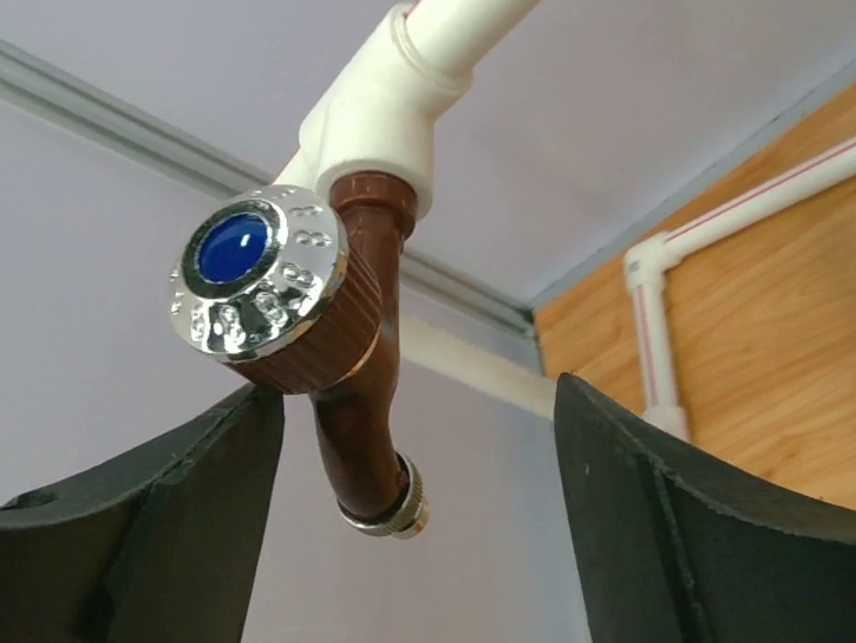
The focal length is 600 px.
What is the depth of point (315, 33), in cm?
46.8
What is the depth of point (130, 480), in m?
0.082
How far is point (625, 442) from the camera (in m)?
0.101
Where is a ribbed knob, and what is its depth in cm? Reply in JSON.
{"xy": [273, 290], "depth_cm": 11.5}
